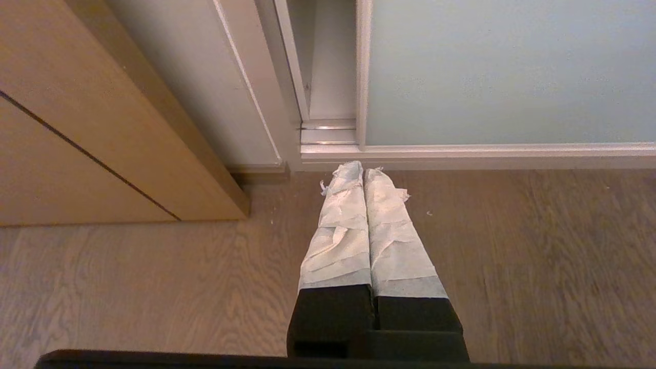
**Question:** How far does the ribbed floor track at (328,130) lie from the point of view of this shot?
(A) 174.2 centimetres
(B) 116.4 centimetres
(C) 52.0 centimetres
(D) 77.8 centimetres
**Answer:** (D)

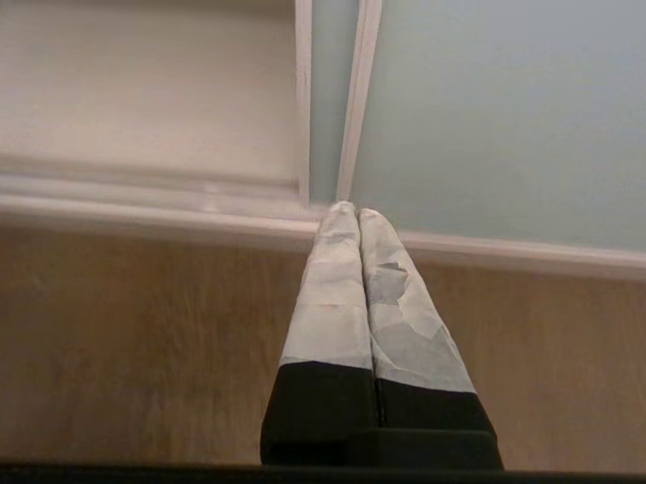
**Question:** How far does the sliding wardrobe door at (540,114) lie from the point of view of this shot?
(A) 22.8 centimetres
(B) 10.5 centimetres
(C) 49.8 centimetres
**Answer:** (C)

